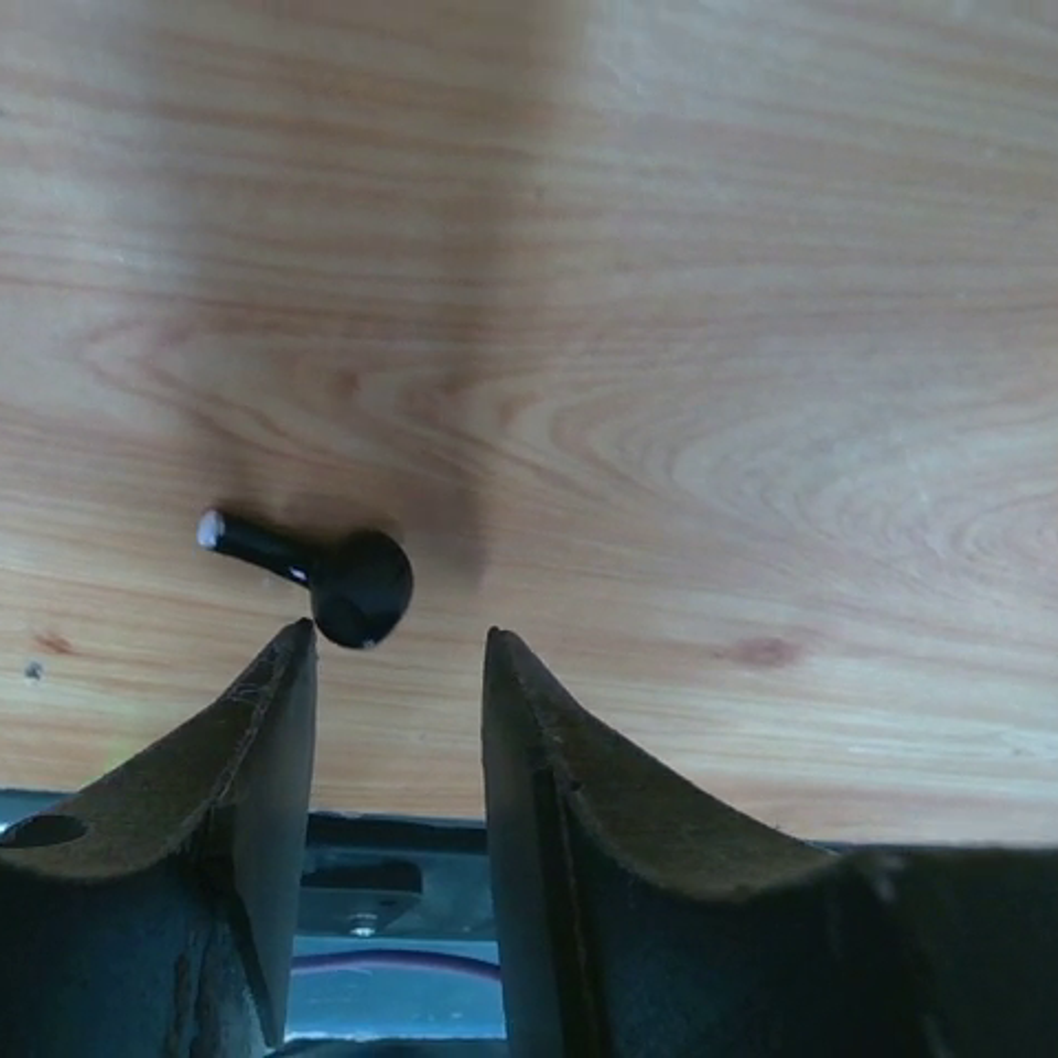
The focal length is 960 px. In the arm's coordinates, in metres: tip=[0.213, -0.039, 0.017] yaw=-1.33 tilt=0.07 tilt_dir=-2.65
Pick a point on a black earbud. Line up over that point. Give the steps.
Black earbud: pixel (353, 574)
Spot straight below the gripper: (398, 643)
Error right in the picture ≈ -0.006 m
Error up in the picture ≈ 0.013 m
Picture right, in the arm's axes = (cos(yaw), sin(yaw)) = (cos(-1.33), sin(-1.33)) = (0.238, -0.971)
Picture up, in the arm's axes = (-sin(yaw), cos(yaw)) = (0.971, 0.238)
Move = error right × picture right + error up × picture up = -0.006 × (0.238, -0.971) + 0.013 × (0.971, 0.238) = (0.011, 0.009) m
Goal = tip + move = (0.213, -0.039) + (0.011, 0.009) = (0.224, -0.030) m
Distance to move = √(0.011² + 0.009²) = 0.014 m
Already lined up (within 0.02 m)? 0.014 < 0.02, so yes
